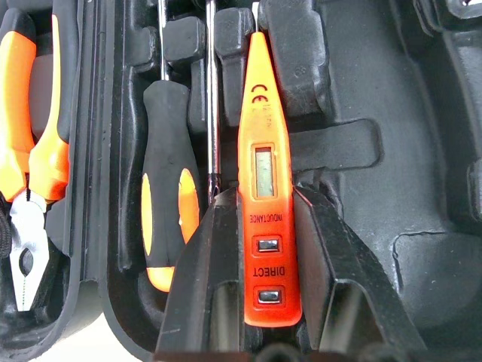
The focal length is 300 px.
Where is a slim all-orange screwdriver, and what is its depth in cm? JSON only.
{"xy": [264, 188], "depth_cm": 8.9}
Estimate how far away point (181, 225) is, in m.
0.10
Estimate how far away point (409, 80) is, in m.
0.10
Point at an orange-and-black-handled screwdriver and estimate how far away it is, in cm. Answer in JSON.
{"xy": [163, 196], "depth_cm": 10.0}
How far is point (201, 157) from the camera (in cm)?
11.0
